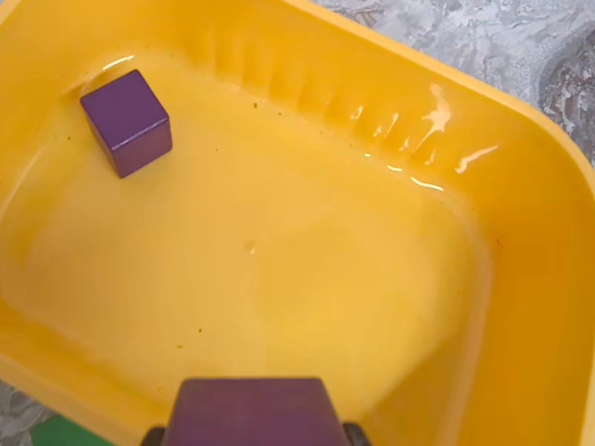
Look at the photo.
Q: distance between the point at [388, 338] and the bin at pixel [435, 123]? 9.2 cm
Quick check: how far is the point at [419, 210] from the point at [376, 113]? 5.1 cm
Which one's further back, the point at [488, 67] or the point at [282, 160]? the point at [488, 67]
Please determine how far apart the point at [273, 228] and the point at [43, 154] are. 11.3 cm
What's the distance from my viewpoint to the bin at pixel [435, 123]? 22.4 cm
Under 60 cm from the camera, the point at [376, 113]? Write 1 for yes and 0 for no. 1
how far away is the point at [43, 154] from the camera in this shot 22.1 cm
